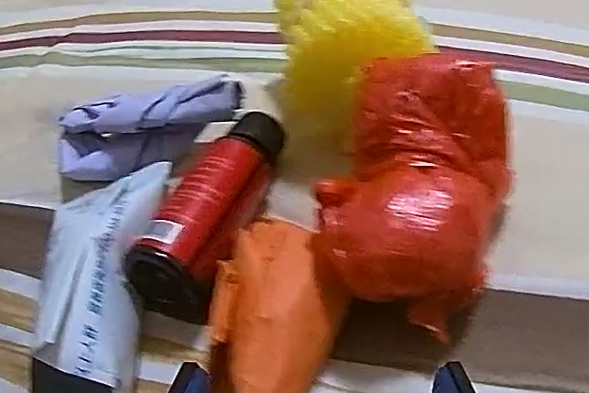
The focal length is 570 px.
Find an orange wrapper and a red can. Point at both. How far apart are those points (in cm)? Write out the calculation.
Orange wrapper: pixel (278, 310), depth ≈ 13.2 cm
Red can: pixel (171, 264), depth ≈ 14.1 cm
Offset across the image ≈ 3.0 cm
Depth offset = 14.1 - 13.2 = 0.9 cm
Distance = √(offset across the image² + depth offset²) = √(3.0² + 0.9²) = 3.1 cm
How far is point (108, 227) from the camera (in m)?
0.153
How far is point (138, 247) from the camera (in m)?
0.142
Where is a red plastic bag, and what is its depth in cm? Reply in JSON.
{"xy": [405, 231], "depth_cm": 12.9}
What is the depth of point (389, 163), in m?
0.145
